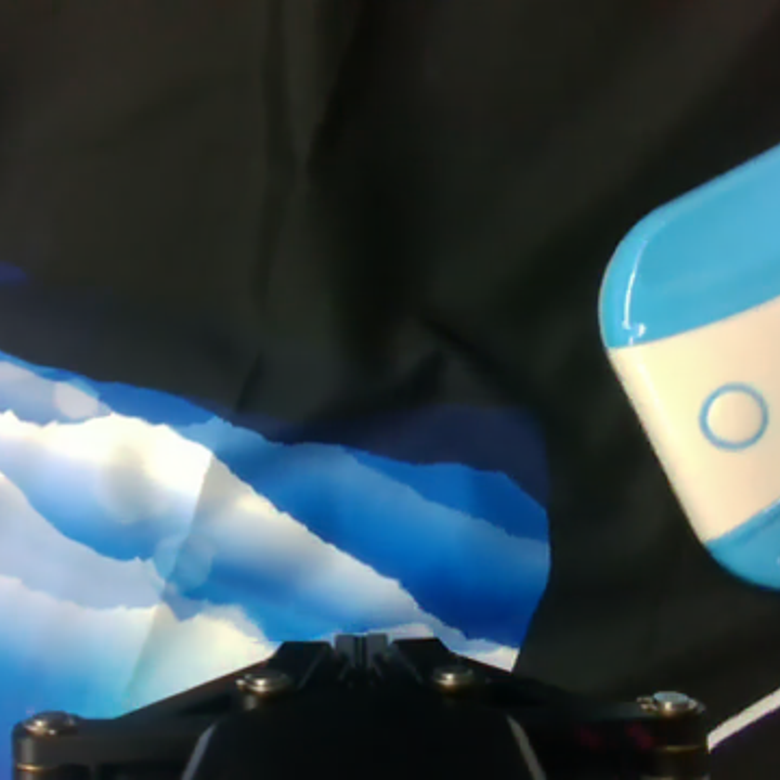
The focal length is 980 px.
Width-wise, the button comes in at 27 millimeters.
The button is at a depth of 396 millimeters.
